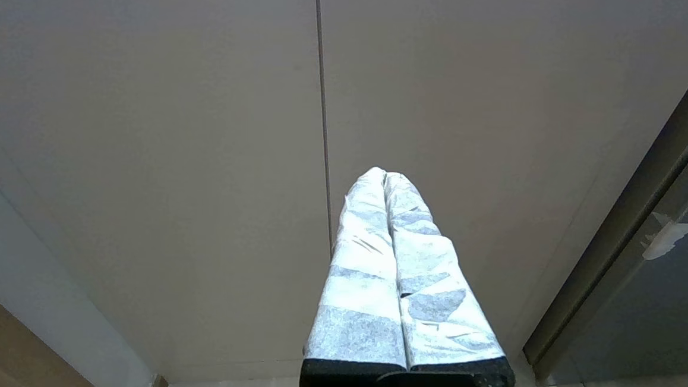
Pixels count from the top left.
Of pixel (523, 280) and pixel (488, 105), the camera is farther from pixel (523, 280).
The camera is separated from pixel (84, 353) by 102.9 centimetres.
As far as I can tell, the plain grey cupboard doors at (177, 165) are 71.1 centimetres from the camera.
Relative to the camera, pixel (596, 16) sits at a depth of 57.6 centimetres.
